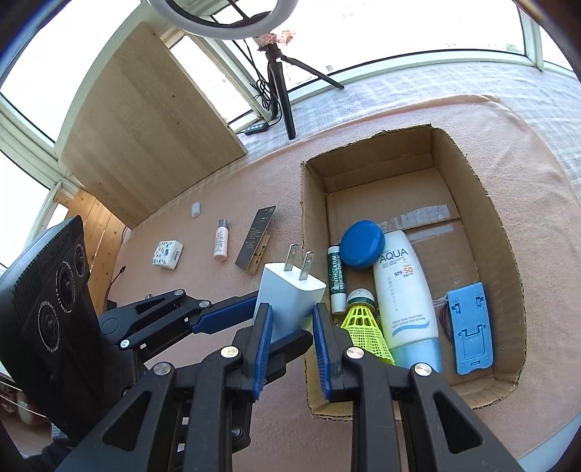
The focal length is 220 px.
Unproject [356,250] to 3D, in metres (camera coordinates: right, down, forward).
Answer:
(0.062, -0.001, 0.211)

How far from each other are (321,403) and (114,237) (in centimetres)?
88.1

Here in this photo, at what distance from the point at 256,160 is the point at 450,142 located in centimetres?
34.9

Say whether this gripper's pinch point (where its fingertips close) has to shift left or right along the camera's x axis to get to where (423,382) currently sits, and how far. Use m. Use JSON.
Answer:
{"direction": "right", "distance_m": 0.044}

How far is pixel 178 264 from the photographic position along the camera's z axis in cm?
40.1

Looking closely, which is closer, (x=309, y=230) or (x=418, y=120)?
(x=309, y=230)

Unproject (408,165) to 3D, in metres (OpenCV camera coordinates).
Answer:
(0.141, -0.104, 0.230)

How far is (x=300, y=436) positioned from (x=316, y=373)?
10.6 cm

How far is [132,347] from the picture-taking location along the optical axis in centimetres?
9.5

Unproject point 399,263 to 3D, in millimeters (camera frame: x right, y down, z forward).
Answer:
(95, 10, 182)

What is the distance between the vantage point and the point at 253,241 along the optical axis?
30.6 cm

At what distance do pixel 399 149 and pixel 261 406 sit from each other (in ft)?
1.099

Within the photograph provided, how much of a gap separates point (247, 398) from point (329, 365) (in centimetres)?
3.2

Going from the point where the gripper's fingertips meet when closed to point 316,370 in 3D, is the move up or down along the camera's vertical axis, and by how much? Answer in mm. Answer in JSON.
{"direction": "down", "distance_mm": 55}

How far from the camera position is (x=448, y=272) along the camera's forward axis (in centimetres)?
17.7

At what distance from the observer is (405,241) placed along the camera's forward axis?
19.4 centimetres

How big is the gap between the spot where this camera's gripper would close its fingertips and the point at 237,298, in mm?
40

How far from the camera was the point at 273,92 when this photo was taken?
0.384m

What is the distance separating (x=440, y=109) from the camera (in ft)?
0.828

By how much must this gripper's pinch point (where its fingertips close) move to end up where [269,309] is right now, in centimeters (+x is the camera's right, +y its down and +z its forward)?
(-1.2, -0.6, -1.5)

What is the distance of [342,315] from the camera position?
0.672 ft

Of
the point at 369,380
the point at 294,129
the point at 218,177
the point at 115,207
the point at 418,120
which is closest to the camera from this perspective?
the point at 369,380

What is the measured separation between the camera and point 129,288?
0.495m

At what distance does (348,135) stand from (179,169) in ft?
1.303

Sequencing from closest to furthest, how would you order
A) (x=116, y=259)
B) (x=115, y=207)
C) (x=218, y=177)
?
1. (x=218, y=177)
2. (x=115, y=207)
3. (x=116, y=259)

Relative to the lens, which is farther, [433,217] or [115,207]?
[115,207]

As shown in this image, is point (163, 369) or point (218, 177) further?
point (218, 177)
